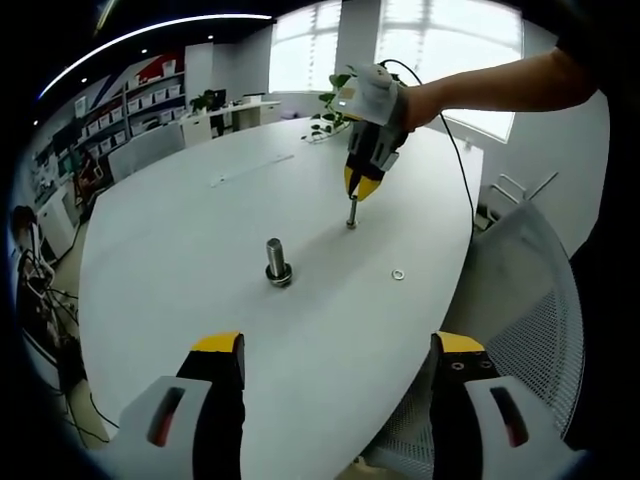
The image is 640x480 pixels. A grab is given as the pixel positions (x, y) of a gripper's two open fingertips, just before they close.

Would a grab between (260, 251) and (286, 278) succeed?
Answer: Yes

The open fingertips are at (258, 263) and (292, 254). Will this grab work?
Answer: Yes

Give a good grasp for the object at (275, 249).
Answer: [[263, 262], [291, 261]]

